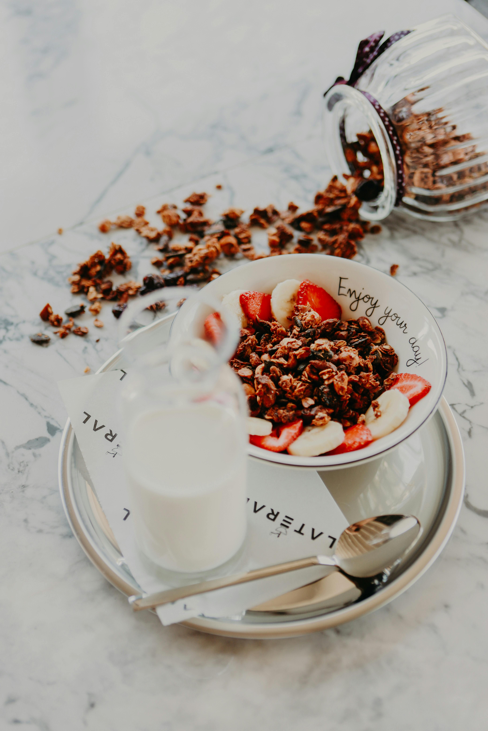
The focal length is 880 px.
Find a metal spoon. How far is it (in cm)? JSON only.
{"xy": [348, 559], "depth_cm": 52.5}
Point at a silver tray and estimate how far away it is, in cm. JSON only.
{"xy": [354, 493], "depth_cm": 56.2}
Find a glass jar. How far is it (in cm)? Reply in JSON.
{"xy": [183, 436], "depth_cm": 46.9}
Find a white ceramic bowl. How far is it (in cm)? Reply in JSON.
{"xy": [353, 304], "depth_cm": 63.9}
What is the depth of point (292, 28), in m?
1.036
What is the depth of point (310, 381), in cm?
57.5
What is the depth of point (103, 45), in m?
1.027
